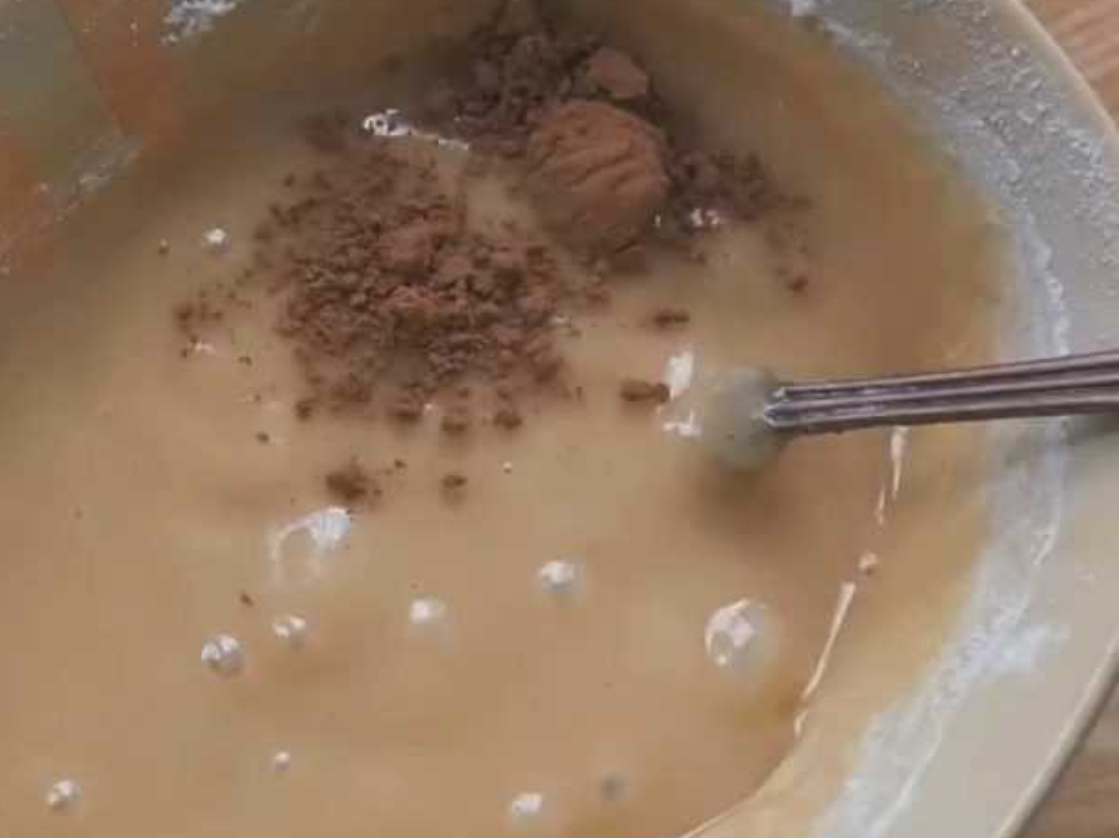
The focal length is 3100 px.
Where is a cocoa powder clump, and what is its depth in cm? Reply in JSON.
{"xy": [461, 272], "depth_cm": 37.5}
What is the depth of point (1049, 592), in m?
0.349
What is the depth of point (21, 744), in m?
0.369
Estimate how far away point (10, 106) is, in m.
0.358
